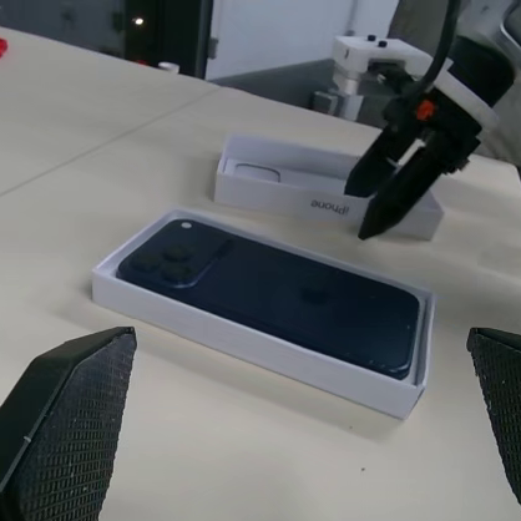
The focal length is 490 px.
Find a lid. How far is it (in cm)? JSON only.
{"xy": [294, 191], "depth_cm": 37.0}
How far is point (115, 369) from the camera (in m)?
0.092
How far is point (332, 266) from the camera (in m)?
0.289
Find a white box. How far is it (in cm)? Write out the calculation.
Position in the image: (233, 345)
Edge pixels: (122, 245), (428, 361)
Size in the image = sqrt((428 - 122)**2 + (361 - 245)**2) = 327 px
Real size ~ 16.7 cm
Distance = focal length * real size / size in the image = 490 * 16.7 / 327 = 25.0 cm
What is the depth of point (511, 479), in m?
0.087
